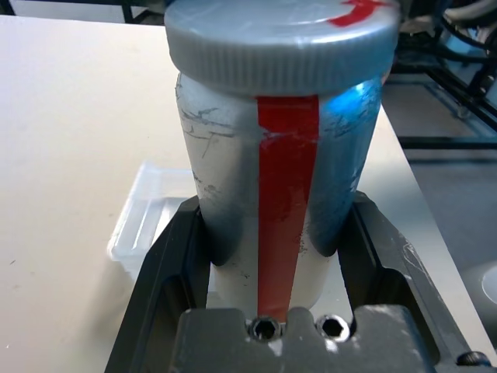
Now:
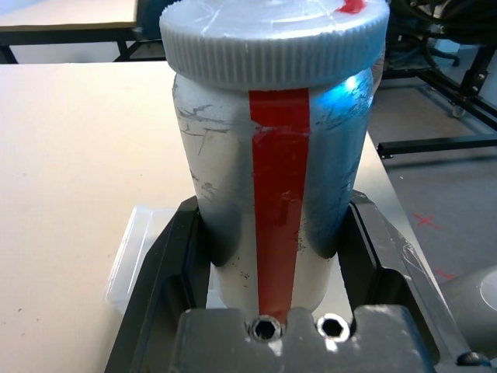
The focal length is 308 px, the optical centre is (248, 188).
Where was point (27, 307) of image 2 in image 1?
[24, 258]
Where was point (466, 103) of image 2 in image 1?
[472, 104]
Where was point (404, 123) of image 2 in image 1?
[408, 120]
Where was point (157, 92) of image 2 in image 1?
[166, 57]
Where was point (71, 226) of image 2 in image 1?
[72, 182]
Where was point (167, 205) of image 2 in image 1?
[174, 169]
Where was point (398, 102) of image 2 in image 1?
[404, 98]
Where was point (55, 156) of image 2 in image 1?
[58, 111]
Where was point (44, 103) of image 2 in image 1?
[47, 59]
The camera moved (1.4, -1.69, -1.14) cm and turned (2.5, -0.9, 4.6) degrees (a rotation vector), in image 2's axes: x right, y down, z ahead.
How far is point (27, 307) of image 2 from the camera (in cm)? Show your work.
Same point in image 1: (24, 258)
Lens distortion: small
With the camera's turn undone = (24, 258) rotated by (-2.5, 0.9, -4.6) degrees = (35, 289)
Disparity in y = 289 − 307 = -18 px
Pixels from centre = 289 − 188 = 101 px
Depth = (focal length × move down − pixels from centre × move ahead) ÷ disparity = (308 × (-1.69) − 101 × (-1.14)) ÷ (-18) = (-520.52 − (-115.14)) ÷ (-18) = -405.38 ÷ (-18) = 22.5 cm
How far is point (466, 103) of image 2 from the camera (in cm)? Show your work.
Same point in image 1: (472, 104)
Lens distortion: small
With the camera's turn undone = (472, 104) rotated by (-2.5, 0.9, -4.6) degrees = (470, 100)
Disparity in x = 470 − 466 = 4 px, too small to triangulate
Estimated depth ≈ 169.7 cm
